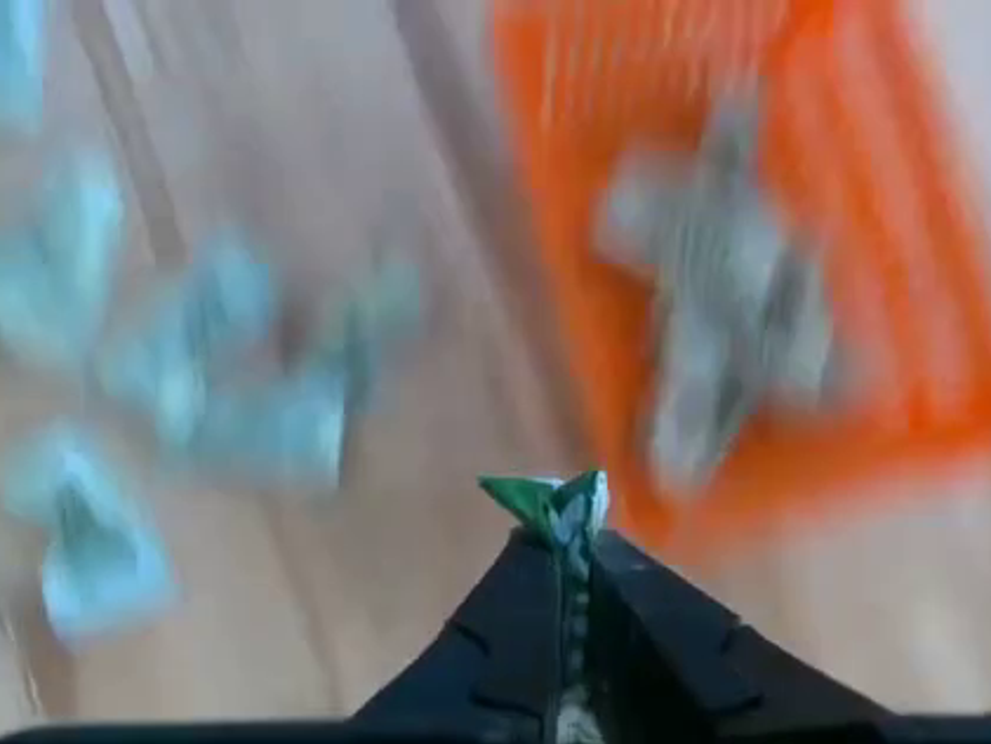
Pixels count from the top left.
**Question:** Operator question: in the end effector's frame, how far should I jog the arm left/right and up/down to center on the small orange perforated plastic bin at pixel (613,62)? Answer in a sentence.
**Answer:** To line the gripper up with the small orange perforated plastic bin at pixel (613,62) in its own frame, it should move 0.023 meters right and 0.078 meters up.

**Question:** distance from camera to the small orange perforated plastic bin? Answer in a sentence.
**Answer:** In this image, the depth of the small orange perforated plastic bin is roughly 0.229 meters.

